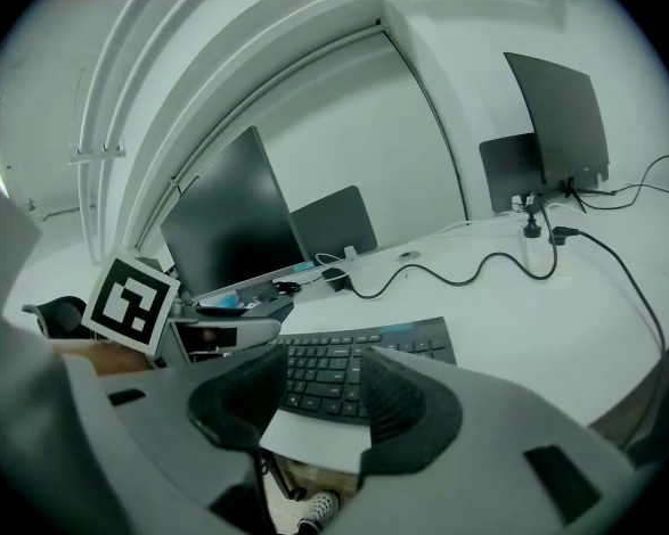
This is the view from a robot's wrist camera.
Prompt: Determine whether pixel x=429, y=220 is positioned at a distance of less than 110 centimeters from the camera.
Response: Yes

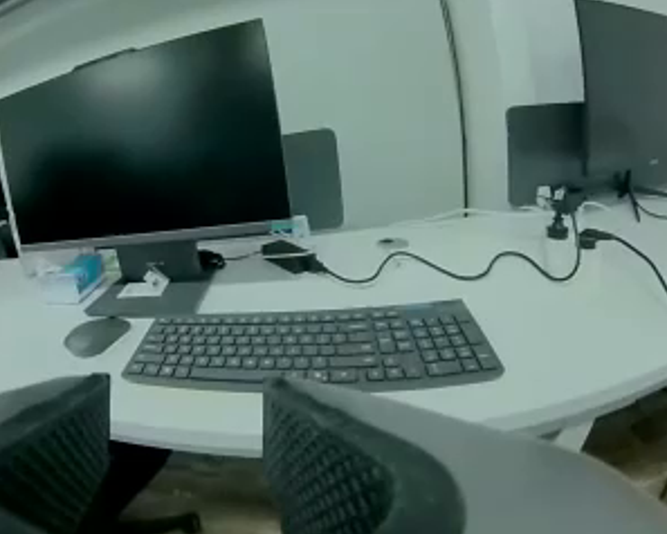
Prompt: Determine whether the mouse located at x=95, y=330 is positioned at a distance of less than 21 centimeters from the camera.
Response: No

